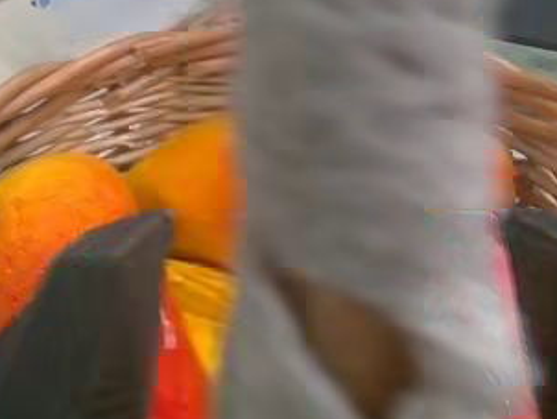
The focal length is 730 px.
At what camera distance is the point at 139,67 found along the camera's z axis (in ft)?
0.820

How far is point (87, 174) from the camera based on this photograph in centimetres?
19.0

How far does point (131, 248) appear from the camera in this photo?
82 mm

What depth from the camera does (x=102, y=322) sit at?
71mm

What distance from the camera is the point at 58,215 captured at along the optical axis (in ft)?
0.589

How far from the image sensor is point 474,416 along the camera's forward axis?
0.241ft

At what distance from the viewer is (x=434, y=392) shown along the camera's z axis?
0.074 meters
